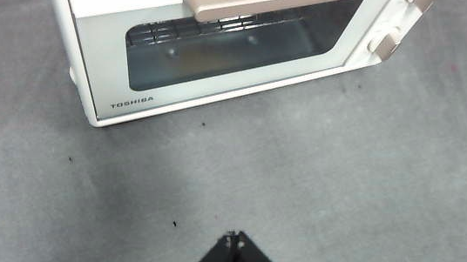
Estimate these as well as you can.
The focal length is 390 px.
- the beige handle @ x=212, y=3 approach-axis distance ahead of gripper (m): 0.18
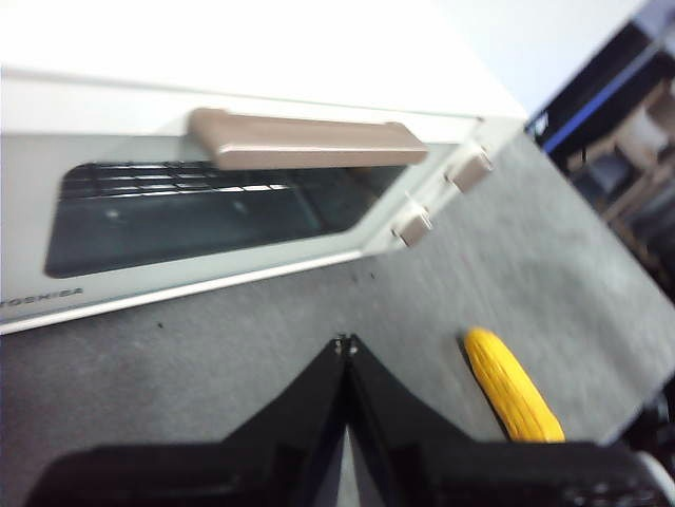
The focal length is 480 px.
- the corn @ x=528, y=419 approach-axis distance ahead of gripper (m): 0.25
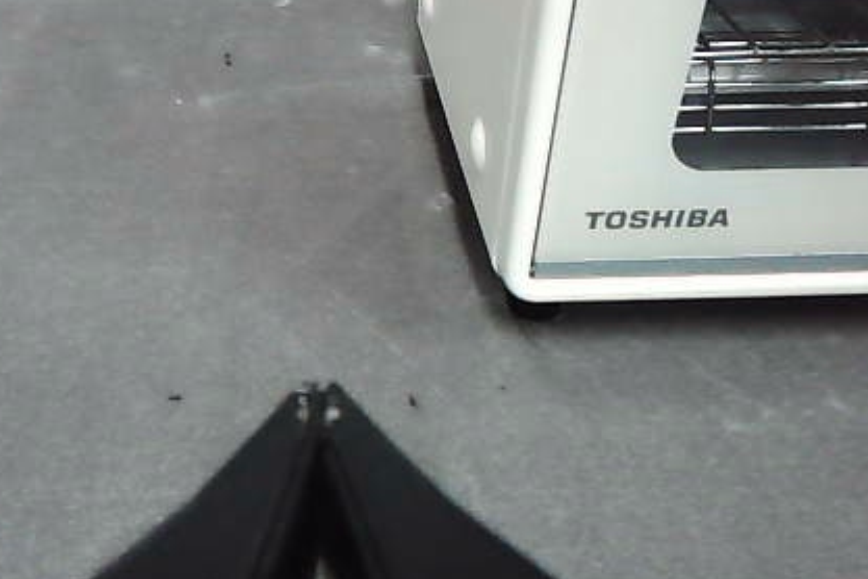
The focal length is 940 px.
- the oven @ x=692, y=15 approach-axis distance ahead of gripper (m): 0.13
